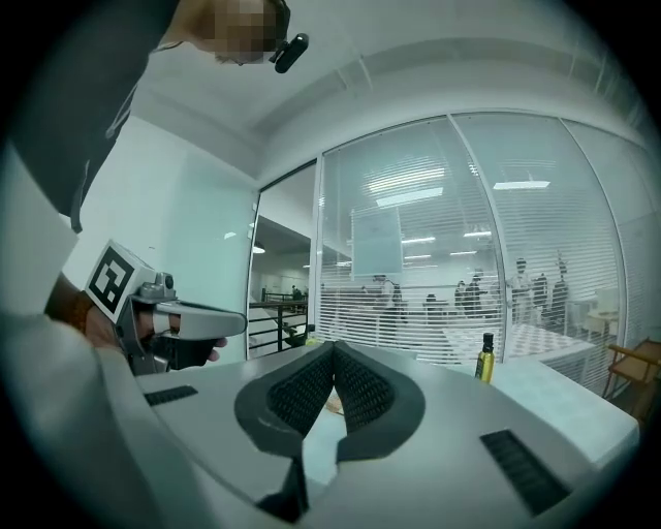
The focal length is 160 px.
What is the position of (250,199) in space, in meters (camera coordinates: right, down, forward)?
(-0.972, -0.777, 1.637)

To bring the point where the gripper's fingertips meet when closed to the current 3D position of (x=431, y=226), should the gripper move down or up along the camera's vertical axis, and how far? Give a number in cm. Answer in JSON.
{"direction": "up", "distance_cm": 26.3}

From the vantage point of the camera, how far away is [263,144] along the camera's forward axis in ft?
5.96

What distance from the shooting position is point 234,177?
147.5 centimetres

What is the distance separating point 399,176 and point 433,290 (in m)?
0.72

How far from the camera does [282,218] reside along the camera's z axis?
2130 millimetres

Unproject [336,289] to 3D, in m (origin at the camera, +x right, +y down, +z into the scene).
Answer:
(0.022, 0.158, 1.007)

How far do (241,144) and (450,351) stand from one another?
2.86 metres

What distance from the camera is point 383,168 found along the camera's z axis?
92.1cm

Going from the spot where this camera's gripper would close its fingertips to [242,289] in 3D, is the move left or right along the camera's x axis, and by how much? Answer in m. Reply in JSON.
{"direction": "left", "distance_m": 0.970}

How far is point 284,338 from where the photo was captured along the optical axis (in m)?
2.23

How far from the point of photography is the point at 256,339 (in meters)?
1.90

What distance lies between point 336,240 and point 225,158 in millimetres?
1758

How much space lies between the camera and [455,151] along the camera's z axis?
67.2 centimetres

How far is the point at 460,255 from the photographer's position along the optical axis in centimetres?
65.6

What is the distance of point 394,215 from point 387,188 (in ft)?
0.63

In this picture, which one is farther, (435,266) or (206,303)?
(206,303)

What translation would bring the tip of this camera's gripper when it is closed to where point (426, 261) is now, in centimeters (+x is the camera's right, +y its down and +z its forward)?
(49.9, -7.3, 64.4)

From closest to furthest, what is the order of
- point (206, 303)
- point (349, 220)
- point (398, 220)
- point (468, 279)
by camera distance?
point (468, 279) < point (398, 220) < point (349, 220) < point (206, 303)

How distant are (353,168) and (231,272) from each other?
1493 mm

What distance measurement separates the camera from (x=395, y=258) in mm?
843

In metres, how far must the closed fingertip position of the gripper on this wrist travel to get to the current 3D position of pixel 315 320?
1.01

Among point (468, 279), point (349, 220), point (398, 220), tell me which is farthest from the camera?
point (349, 220)

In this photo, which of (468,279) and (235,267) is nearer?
(468,279)

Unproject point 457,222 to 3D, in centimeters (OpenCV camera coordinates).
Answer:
(65.0, -22.5, 67.4)

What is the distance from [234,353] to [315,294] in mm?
1259

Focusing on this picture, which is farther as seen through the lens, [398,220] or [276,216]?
[276,216]
